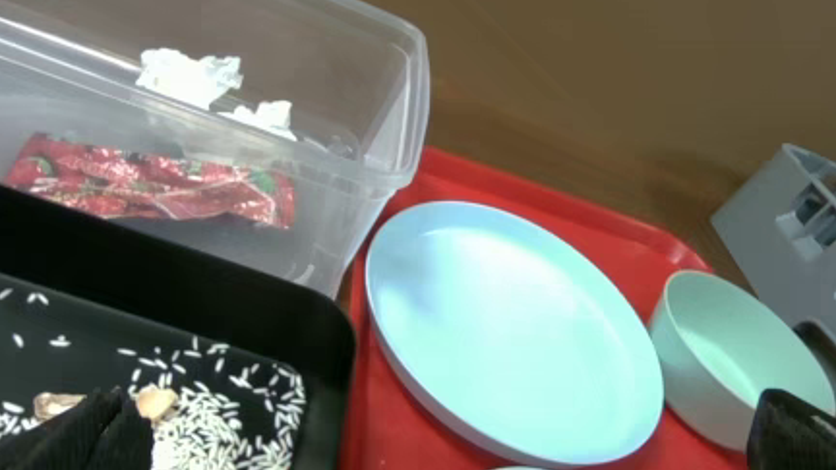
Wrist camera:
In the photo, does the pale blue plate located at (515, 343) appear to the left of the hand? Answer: No
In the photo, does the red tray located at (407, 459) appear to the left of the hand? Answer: Yes
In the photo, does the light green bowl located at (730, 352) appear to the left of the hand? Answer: No
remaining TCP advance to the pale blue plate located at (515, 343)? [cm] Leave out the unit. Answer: 21.9
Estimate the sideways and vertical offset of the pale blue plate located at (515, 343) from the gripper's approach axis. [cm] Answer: right by 3.8, then down by 16.1
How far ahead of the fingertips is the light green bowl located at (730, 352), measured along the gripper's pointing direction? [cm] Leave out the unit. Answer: 27.2
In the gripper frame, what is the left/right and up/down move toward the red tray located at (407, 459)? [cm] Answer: left by 1.8, then down by 15.2
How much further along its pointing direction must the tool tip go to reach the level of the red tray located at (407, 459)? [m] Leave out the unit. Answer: 0.128
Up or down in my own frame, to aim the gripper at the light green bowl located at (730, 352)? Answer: down
